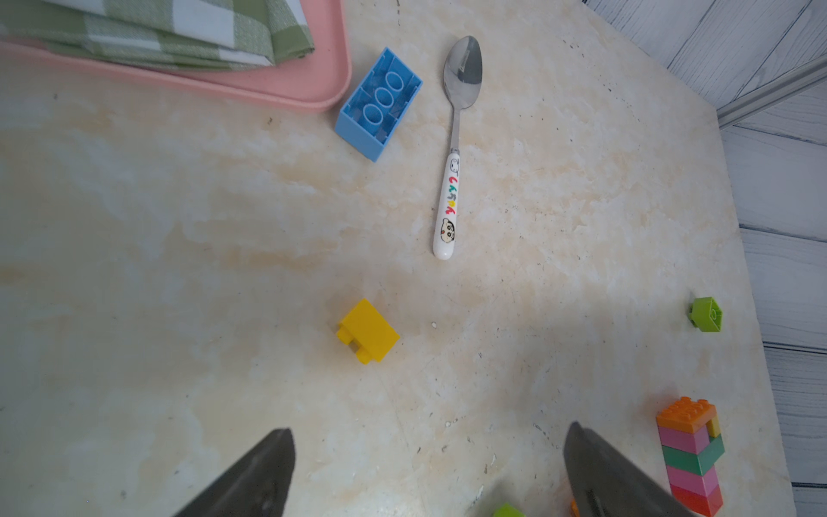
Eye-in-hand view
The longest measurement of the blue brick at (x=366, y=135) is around 7 centimetres.
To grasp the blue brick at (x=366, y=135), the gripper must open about 4 centimetres.
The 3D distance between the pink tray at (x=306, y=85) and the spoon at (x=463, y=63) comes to 13 centimetres.
